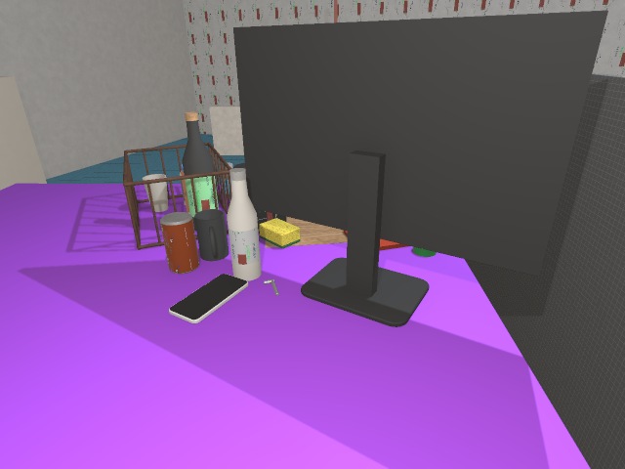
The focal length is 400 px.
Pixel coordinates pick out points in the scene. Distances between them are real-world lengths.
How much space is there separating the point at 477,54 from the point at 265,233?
0.62m

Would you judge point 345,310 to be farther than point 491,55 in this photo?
Yes

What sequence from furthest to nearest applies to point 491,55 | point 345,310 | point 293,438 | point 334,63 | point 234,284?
point 234,284 → point 345,310 → point 334,63 → point 491,55 → point 293,438

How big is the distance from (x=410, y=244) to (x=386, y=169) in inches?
5.51

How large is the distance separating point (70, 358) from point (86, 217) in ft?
2.13

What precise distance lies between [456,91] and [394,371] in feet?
1.38

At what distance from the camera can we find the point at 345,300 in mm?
758

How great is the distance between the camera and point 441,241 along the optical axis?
67.6 centimetres

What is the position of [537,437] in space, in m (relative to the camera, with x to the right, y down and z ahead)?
(0.281, 0.253, 0.501)

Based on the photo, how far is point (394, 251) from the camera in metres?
0.95

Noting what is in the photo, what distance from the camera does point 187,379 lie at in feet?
1.96

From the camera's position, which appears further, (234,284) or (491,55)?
(234,284)

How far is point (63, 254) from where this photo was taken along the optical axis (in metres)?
0.96

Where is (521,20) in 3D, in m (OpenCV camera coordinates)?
(0.265, -0.271, 0.508)

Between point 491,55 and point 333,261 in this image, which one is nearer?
point 491,55

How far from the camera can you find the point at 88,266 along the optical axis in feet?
2.99

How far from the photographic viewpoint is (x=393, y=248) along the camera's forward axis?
96.7 cm

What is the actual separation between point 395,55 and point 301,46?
0.562ft

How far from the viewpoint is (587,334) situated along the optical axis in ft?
2.50

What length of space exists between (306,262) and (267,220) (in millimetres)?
199

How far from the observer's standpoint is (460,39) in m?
0.55

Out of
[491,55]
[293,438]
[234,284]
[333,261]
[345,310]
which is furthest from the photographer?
[333,261]

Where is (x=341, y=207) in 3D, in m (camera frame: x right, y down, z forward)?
(0.054, -0.051, 0.760)
